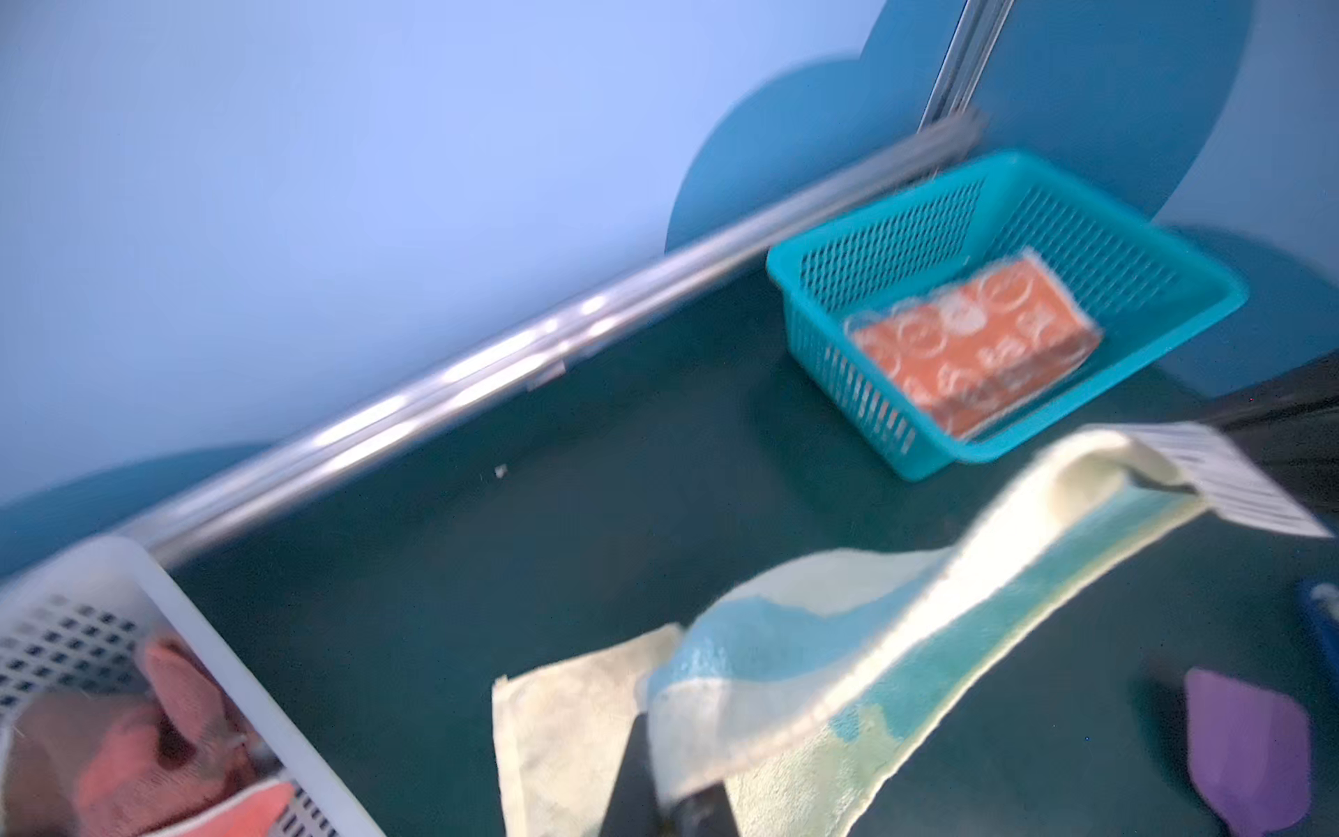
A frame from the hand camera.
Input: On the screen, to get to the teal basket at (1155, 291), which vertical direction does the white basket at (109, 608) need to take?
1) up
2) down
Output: 1
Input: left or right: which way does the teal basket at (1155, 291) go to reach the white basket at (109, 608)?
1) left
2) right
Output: 1
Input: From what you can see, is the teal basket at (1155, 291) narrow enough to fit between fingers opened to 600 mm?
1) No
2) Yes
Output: 2
